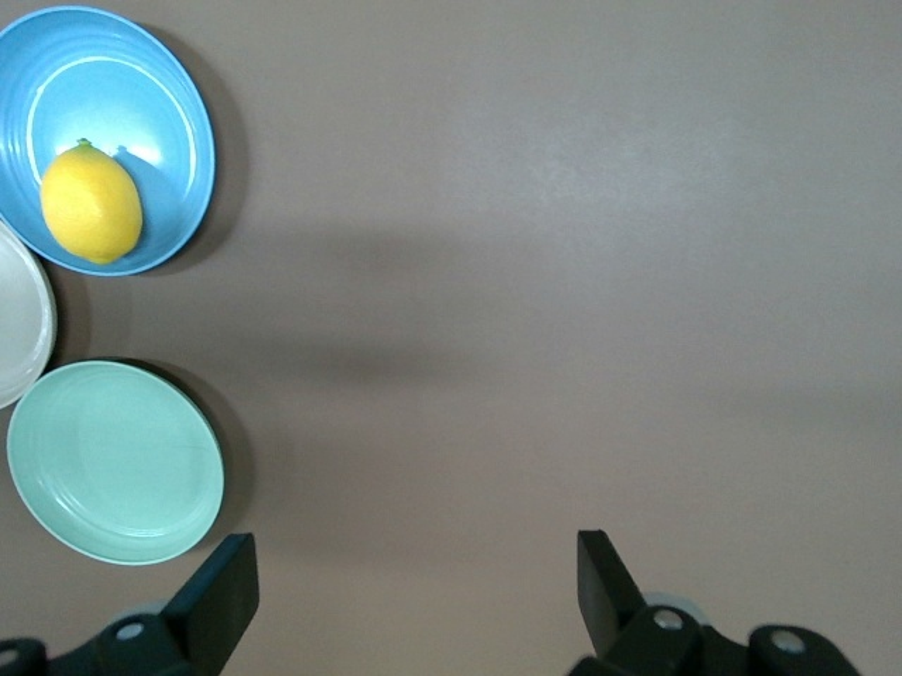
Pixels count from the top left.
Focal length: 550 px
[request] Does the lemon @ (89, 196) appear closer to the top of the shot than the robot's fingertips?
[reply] Yes.
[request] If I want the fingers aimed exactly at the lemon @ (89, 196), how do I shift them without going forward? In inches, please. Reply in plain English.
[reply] To aim the arm at the lemon @ (89, 196), jog it 9.9 inches left and 5.4 inches up.
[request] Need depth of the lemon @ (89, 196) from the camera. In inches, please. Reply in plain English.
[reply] The lemon @ (89, 196) has a depth from the camera of 15.4 inches.
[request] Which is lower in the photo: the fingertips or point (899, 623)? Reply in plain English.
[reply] In the photo, point (899, 623) appears lower than the fingertips.
